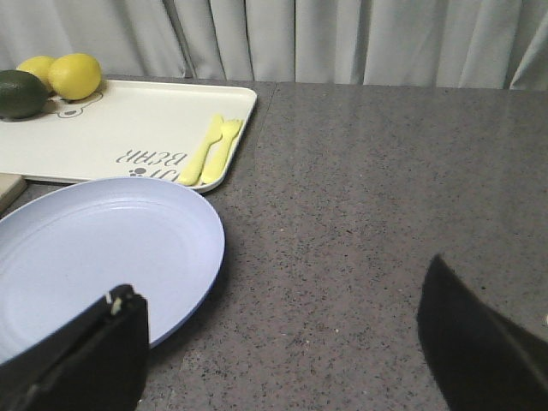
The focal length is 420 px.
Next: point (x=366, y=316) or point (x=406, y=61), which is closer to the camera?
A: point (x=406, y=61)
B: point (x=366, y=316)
B
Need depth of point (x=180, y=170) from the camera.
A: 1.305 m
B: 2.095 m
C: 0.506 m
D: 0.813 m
C
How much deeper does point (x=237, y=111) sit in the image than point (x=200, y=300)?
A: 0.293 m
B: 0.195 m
A
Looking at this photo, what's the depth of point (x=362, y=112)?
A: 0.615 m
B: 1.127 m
A
